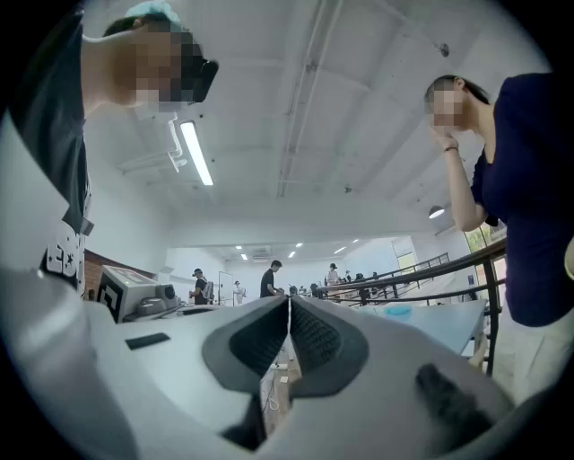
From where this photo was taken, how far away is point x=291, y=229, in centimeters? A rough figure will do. The camera is 354 centimeters from point x=291, y=229.
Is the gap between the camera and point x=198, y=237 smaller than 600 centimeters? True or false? true
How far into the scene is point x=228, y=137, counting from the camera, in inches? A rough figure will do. 86 inches from the camera.
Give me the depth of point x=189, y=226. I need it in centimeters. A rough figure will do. The camera is 315 centimeters from point x=189, y=226.
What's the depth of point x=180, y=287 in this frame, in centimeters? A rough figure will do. It's about 358 centimeters away.
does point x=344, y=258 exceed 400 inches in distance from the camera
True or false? false
